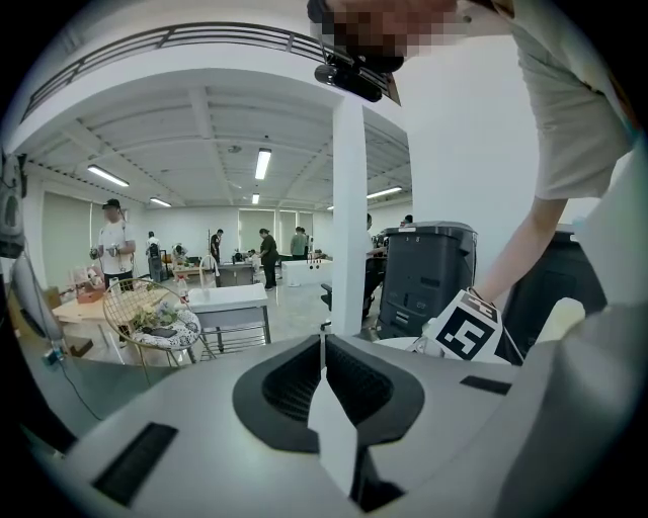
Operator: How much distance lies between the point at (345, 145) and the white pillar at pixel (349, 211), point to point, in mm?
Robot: The distance separating the point at (345, 145) and the white pillar at pixel (349, 211) is roughly 625 millimeters.
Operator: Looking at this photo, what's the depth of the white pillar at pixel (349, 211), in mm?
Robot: The depth of the white pillar at pixel (349, 211) is 1221 millimeters.
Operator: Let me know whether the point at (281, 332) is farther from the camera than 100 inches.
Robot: No.
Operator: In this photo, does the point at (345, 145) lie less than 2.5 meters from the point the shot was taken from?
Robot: Yes.
